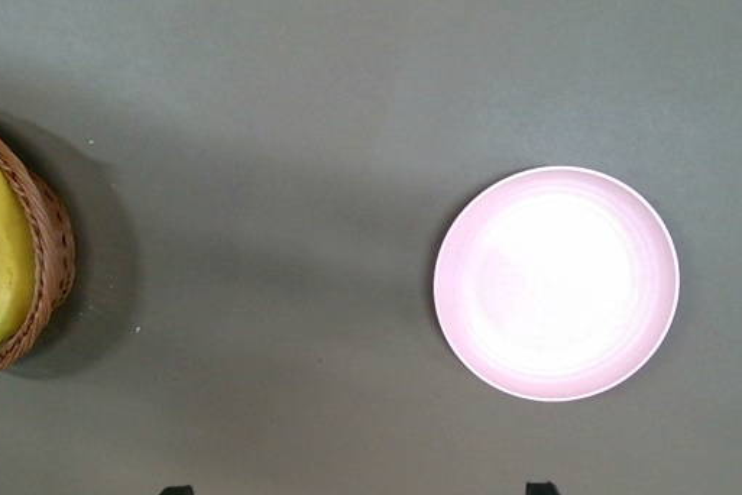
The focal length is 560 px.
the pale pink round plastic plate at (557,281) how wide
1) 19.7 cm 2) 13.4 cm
1
